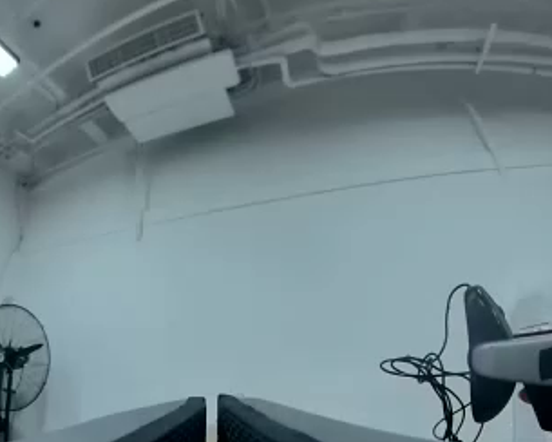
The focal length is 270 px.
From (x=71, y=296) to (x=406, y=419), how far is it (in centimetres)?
242.0

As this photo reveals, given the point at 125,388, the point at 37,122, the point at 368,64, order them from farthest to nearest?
the point at 37,122, the point at 368,64, the point at 125,388

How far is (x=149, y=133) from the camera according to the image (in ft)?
6.50

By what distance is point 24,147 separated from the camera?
193.1 cm

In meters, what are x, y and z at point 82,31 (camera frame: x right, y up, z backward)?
(-1.339, 1.522, -1.563)

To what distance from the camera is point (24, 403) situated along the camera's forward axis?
3.427 feet

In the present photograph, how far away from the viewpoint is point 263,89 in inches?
89.71

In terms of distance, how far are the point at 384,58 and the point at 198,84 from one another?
3.949ft

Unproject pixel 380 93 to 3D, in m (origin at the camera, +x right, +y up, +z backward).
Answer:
(0.861, 1.015, -2.174)

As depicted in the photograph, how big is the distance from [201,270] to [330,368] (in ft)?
3.14

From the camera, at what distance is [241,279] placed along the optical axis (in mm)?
1618

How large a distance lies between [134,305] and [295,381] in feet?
3.79

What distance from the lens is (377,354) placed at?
1.35 meters

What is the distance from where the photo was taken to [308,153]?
1983 millimetres

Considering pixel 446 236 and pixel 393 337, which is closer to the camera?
pixel 393 337

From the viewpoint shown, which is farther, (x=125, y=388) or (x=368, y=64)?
(x=368, y=64)

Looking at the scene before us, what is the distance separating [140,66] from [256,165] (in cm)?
104.7

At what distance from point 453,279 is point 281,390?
1124 mm

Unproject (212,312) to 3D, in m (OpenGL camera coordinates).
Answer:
(-0.365, -0.547, -1.543)

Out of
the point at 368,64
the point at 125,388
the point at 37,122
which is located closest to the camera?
the point at 125,388

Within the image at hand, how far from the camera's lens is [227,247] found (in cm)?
173.4

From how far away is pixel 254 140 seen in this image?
2.12 m

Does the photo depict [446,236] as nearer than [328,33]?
Yes
